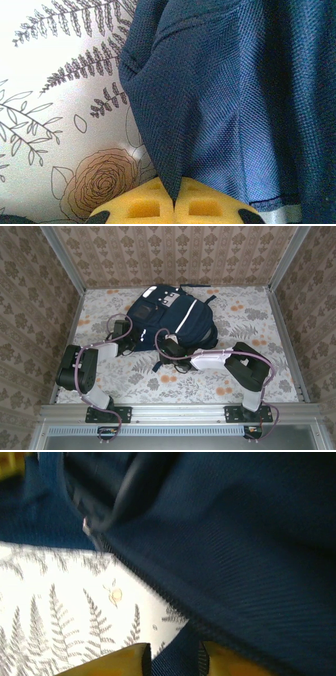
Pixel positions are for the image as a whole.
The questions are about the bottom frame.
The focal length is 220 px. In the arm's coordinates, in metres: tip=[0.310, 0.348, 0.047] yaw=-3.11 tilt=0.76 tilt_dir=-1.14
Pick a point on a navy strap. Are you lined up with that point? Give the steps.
Navy strap: pixel (174, 672)
Where the gripper would land if lowered straight down: (189, 647)
Error right in the image: about -0.008 m
Error up in the image: about -0.013 m
Image right, in the arm's axes = (cos(yaw), sin(yaw)) = (cos(-3.11), sin(-3.11)) = (-1.000, -0.032)
Image up, in the arm's axes = (-sin(yaw), cos(yaw)) = (0.032, -1.000)
Move = error right * image right + error up * image up = -0.008 * (-1.000, -0.032) + (-0.013) * (0.032, -1.000) = (0.008, 0.013) m
Goal = tip + move = (0.310, 0.348) + (0.008, 0.013) = (0.318, 0.361) m
Length of the move = sqrt(0.008^2 + 0.013^2) = 0.015 m
Lined up (within 0.02 m)? 0.015 < 0.02, so yes
